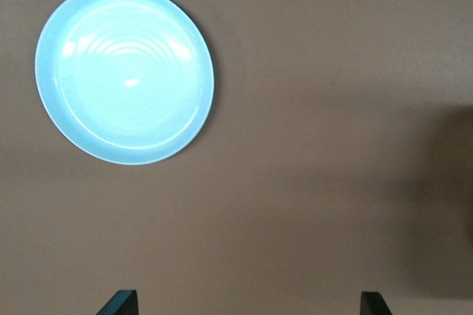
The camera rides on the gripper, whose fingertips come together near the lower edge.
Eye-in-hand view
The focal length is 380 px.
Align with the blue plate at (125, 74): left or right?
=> Looks like left.
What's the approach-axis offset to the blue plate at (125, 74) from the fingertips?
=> The blue plate at (125, 74) is 25.4 cm ahead.
